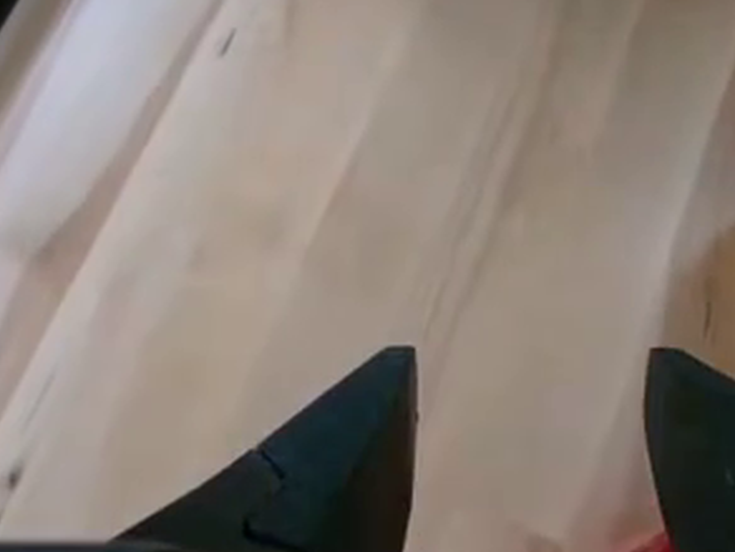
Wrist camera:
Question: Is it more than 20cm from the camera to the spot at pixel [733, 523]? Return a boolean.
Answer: false

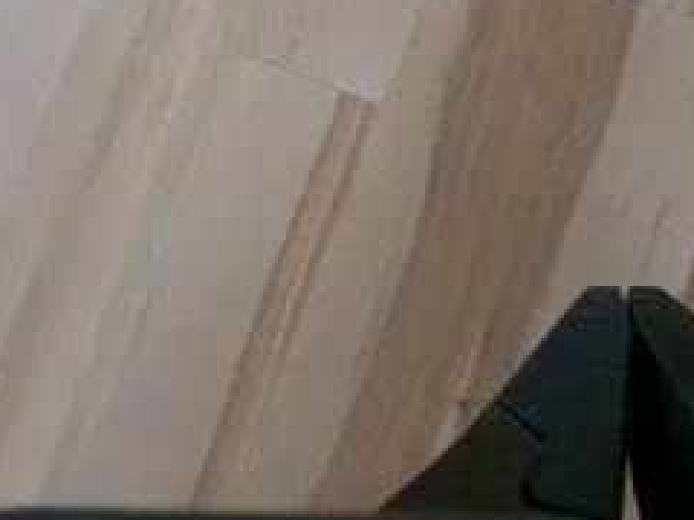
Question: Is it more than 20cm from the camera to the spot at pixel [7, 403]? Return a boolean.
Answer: true

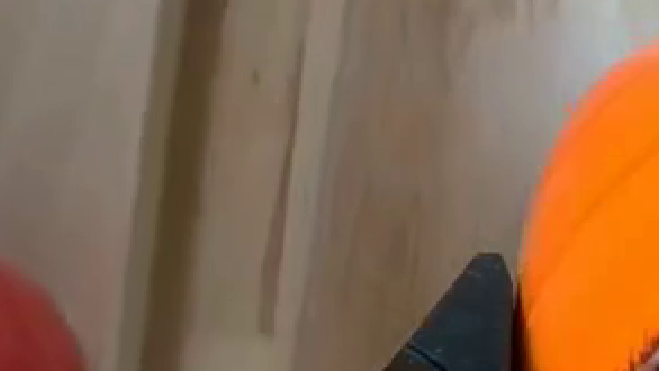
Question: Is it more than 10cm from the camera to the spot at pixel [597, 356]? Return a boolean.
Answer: false

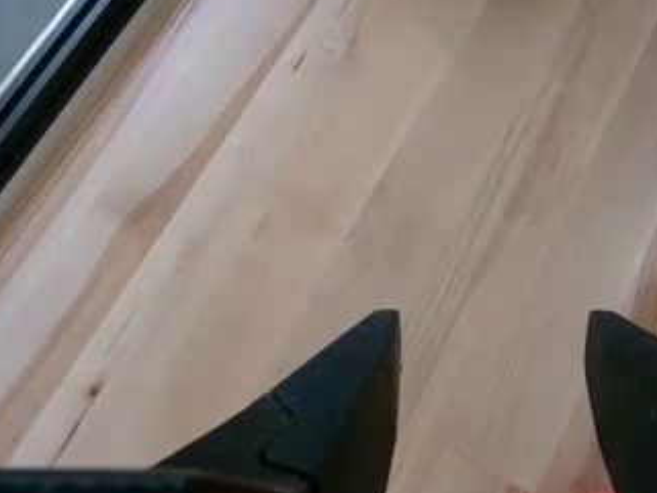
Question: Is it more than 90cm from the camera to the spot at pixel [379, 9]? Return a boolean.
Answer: false

